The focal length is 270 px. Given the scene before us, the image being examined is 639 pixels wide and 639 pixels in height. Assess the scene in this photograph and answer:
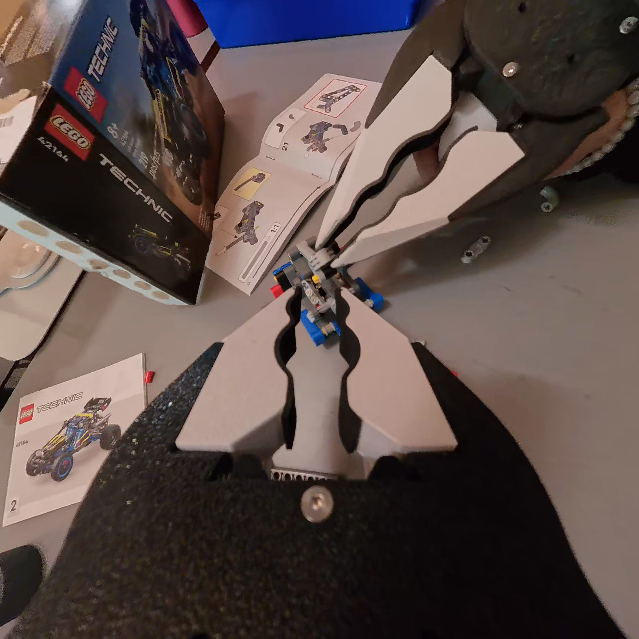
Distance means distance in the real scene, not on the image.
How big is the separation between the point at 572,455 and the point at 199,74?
1.470 feet

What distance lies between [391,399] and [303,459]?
0.451ft

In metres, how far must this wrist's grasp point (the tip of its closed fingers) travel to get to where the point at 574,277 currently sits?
0.179

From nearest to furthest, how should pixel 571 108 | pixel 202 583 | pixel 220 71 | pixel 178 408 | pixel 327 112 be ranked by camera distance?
pixel 202 583 < pixel 178 408 < pixel 571 108 < pixel 327 112 < pixel 220 71

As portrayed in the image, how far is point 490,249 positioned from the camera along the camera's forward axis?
204 mm

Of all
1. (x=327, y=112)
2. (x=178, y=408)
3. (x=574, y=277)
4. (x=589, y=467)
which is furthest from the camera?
(x=327, y=112)

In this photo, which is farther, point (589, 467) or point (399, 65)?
point (589, 467)

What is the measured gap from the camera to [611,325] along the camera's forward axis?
170 millimetres

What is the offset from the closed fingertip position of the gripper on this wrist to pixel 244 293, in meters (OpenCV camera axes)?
(-0.068, -0.010, 0.090)

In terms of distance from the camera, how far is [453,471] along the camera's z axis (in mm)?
59

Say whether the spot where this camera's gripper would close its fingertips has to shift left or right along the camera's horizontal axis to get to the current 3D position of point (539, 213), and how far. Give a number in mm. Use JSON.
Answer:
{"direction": "right", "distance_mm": 168}

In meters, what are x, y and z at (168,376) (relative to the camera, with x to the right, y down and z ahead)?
(-0.131, 0.049, 0.232)

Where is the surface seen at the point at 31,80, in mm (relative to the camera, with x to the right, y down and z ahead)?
(-154, -128, 144)

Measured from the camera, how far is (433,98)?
0.127 meters

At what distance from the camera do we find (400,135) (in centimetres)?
13.2

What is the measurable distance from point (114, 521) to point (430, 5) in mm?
509

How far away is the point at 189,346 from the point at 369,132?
0.688ft

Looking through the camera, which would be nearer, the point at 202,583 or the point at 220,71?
the point at 202,583

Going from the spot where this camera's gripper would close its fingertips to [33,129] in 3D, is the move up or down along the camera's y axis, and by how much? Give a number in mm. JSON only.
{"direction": "up", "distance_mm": 80}

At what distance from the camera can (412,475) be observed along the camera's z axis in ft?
0.202

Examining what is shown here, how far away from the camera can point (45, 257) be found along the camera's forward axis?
12.07 inches

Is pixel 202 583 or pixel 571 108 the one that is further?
pixel 571 108

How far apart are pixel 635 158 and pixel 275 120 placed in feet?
0.984

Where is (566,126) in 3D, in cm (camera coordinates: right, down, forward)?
(10.9, -8.5, 11.8)

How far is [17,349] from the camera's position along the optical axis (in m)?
0.278

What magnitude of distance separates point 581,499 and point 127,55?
0.402 m

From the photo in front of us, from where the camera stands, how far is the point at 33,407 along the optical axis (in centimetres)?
24.6
